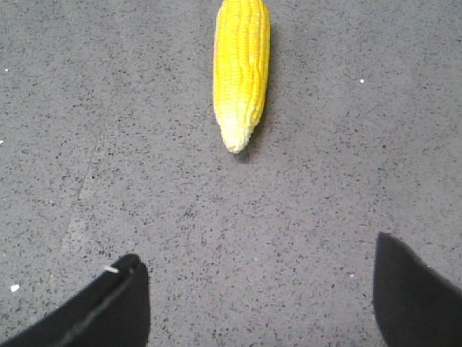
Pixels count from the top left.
Image-frame vertical shift to point the gripper at the corn at (242, 36) ... up
fingertips to the corn at (242, 36) along approach axis ... 29 cm
